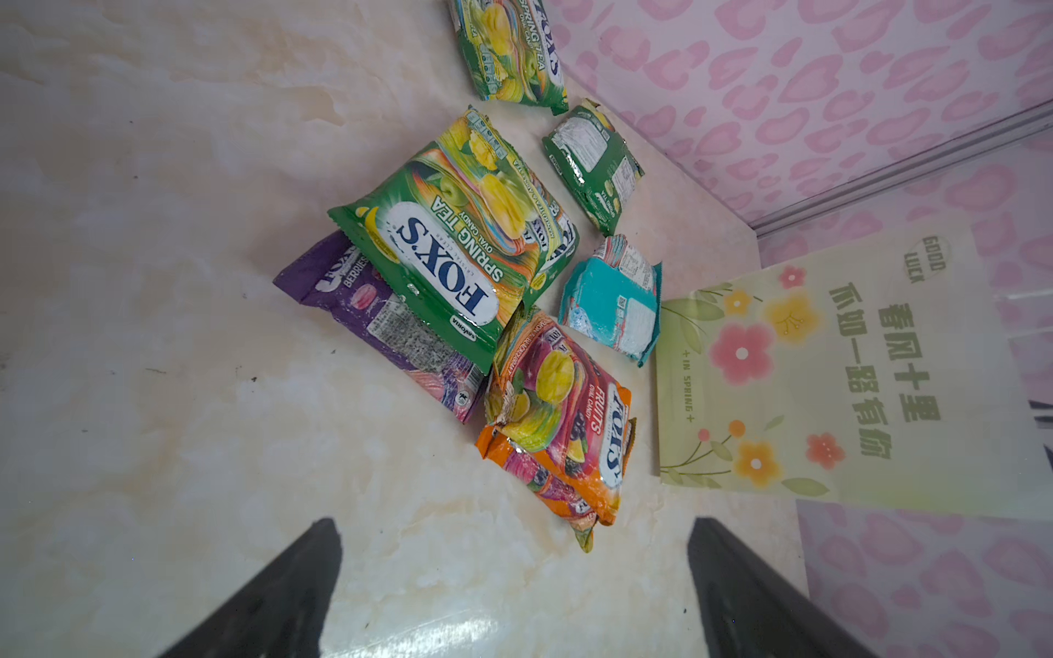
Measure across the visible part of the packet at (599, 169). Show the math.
Physical span ≈ 12.1 cm
Opposite edges: (565, 119), (625, 205)
Apparent span = √((625 - 565)² + (205 - 119)²) = 105 px
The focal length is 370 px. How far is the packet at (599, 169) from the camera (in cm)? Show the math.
Distance from the camera = focal length × physical span / apparent span = 370 × 12.1 / 105 = 42.6 cm
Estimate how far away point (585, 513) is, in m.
0.31
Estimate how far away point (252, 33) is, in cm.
26.2
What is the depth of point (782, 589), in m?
0.07
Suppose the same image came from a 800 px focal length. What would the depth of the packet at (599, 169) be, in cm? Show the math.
Distance from the camera = focal length × physical span / apparent span = 800 × 12.1 / 105 = 92.2 cm
